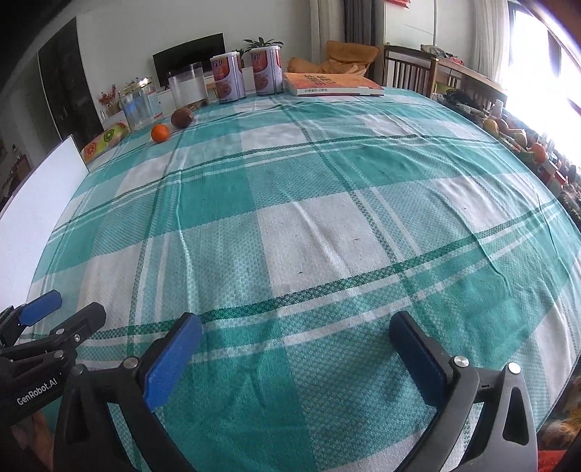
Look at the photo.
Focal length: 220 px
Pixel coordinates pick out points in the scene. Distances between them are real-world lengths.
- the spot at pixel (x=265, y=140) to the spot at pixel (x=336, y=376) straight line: 0.25 meters
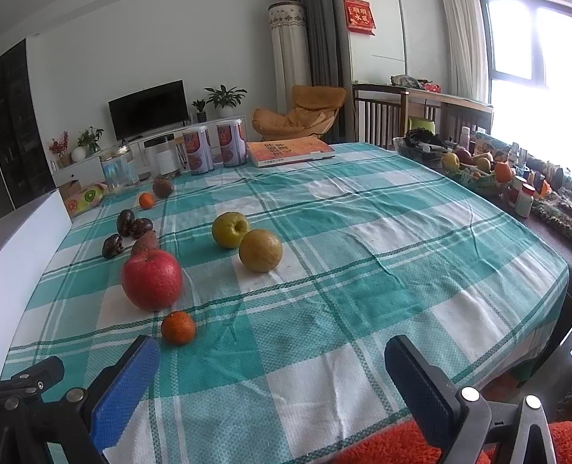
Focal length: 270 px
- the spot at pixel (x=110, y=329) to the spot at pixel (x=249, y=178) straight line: 0.42 meters
